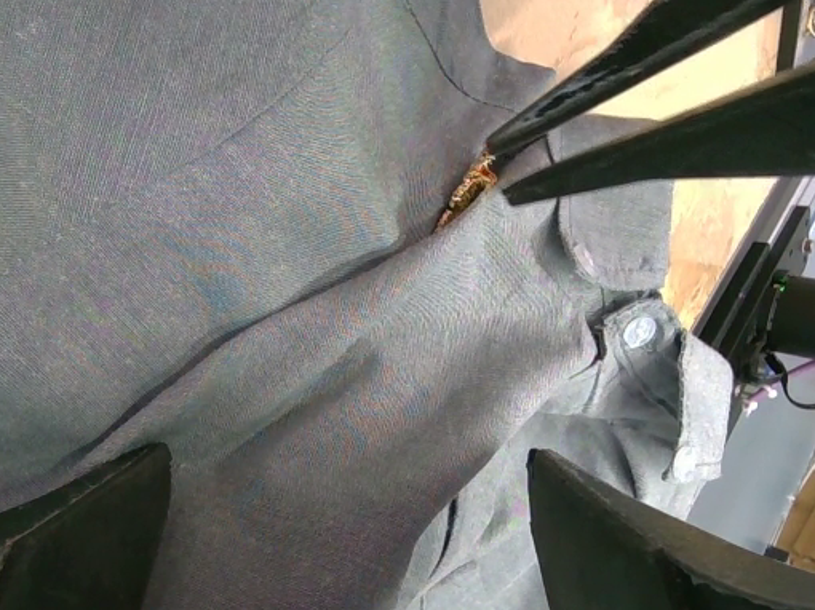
* **required lateral move for the garment at pixel (152, 192):** left
* **the garment at pixel (152, 192) forward distance from tips along the gripper's pointing direction:** 1.1 inches
